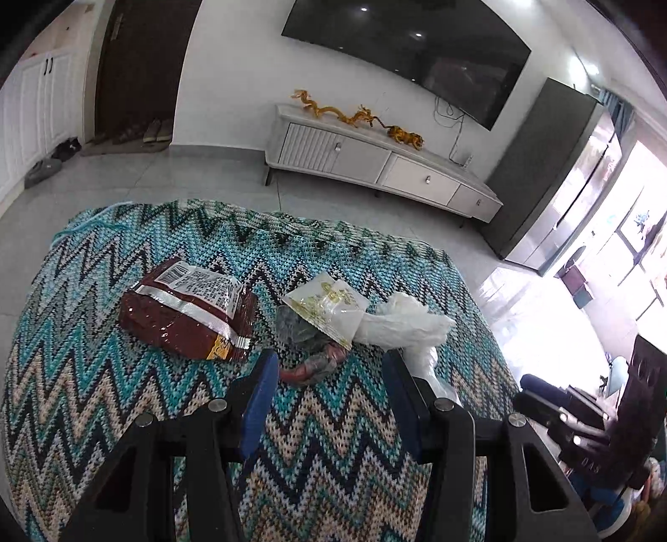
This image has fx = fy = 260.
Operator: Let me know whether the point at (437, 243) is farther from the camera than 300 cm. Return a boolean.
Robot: False
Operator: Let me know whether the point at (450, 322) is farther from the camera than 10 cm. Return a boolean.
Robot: True
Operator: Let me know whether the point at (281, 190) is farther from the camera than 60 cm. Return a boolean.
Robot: True
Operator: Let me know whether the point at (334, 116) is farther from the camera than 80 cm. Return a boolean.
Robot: True
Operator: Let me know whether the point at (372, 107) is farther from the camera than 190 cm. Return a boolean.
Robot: False
